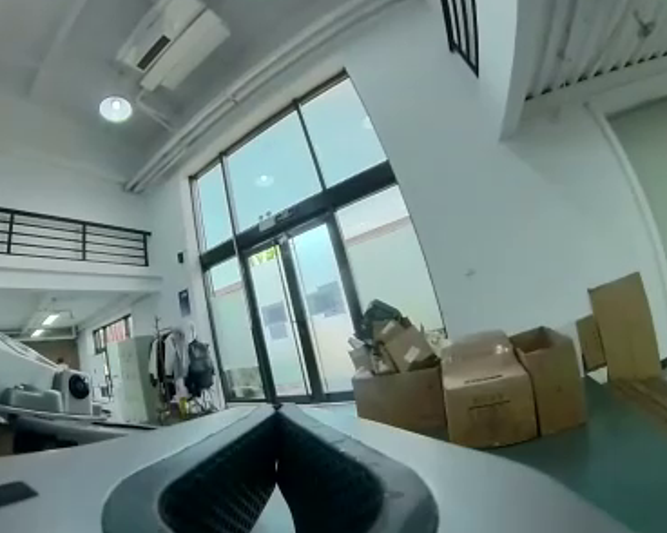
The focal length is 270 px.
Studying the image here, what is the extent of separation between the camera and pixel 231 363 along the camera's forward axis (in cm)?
398.4

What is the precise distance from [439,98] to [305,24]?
2.284 m

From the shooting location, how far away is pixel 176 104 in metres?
4.035

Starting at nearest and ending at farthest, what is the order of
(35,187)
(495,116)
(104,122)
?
(495,116), (35,187), (104,122)

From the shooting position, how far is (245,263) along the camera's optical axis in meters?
4.029

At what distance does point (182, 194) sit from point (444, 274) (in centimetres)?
436.6

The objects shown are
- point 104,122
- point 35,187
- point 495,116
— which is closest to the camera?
point 495,116

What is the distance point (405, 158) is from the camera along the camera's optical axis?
2978mm

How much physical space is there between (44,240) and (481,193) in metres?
5.851

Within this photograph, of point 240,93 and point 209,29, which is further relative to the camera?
point 240,93

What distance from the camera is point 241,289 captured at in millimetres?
4016

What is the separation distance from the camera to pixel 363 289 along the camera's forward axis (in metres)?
3.341

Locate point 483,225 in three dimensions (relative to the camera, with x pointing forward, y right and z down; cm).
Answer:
(260.3, 147.3, -39.4)

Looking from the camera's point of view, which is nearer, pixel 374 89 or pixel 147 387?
pixel 374 89

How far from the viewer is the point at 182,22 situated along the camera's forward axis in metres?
2.480

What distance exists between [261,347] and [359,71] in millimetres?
4063

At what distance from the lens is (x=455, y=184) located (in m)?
2.733

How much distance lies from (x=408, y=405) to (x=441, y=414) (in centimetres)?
27.7

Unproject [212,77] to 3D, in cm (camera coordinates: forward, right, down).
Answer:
(382.7, -192.4, -329.4)

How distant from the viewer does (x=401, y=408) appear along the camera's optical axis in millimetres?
2207

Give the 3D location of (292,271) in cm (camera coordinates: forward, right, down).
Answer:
(374.5, -55.8, 6.2)

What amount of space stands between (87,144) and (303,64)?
13.801ft

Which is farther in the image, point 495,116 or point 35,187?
point 35,187
